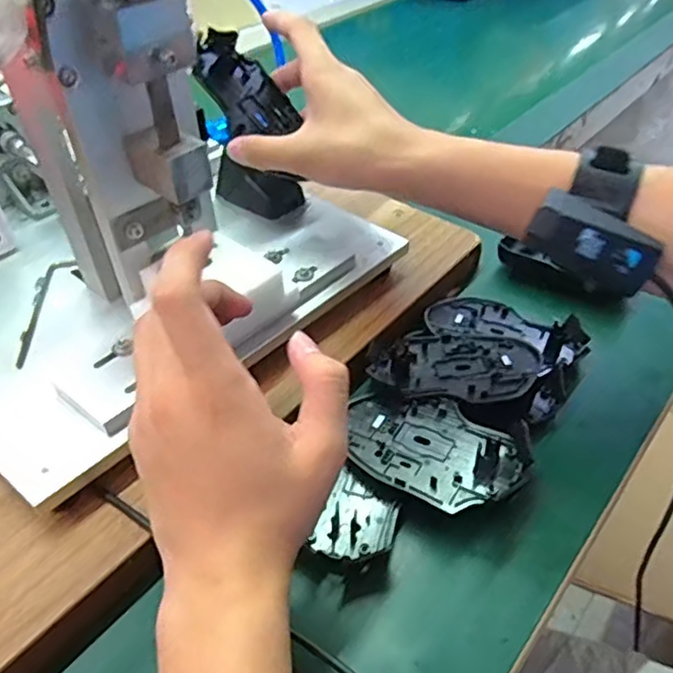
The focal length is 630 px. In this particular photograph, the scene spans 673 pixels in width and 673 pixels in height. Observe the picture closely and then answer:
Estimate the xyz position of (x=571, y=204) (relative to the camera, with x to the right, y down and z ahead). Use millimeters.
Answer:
(122, -68, 325)

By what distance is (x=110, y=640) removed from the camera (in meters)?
0.313

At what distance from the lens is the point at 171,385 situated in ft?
0.862

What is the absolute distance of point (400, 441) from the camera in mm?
374

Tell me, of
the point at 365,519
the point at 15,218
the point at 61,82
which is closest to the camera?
the point at 61,82

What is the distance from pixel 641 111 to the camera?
1.188 metres

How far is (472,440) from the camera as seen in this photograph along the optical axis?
1.213 feet

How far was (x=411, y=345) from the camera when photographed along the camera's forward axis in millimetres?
441

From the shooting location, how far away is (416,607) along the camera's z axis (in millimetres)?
319

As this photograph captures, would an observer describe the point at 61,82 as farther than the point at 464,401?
No

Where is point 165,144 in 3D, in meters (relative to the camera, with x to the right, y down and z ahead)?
(-0.087, -0.098, 0.340)

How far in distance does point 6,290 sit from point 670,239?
0.419 m

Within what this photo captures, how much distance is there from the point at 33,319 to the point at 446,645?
0.315m

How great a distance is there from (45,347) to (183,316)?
0.615 feet

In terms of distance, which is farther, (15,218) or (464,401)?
(15,218)

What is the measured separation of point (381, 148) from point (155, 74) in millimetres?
137

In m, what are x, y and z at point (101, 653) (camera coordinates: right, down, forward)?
(-0.116, 0.158, 0.310)

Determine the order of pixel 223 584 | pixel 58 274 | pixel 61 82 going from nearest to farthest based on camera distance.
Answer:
pixel 223 584 → pixel 61 82 → pixel 58 274

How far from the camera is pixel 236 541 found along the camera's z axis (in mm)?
260

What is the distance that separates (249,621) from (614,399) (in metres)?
0.295

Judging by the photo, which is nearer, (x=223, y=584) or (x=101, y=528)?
(x=223, y=584)

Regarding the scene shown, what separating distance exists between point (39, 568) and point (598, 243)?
329mm

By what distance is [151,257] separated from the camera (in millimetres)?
391
